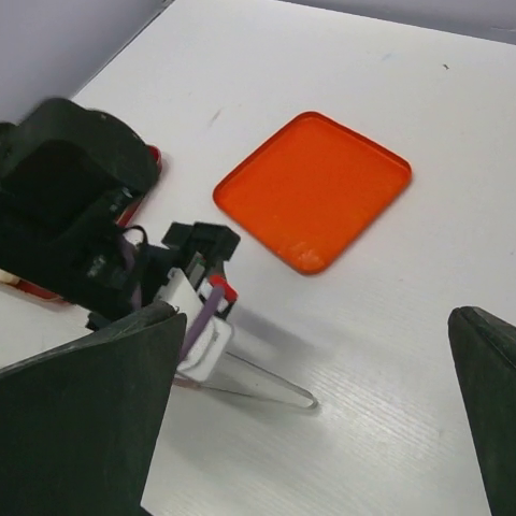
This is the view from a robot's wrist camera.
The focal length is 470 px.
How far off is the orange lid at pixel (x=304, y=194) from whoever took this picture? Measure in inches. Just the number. 21.7
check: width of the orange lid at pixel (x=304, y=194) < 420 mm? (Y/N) Y
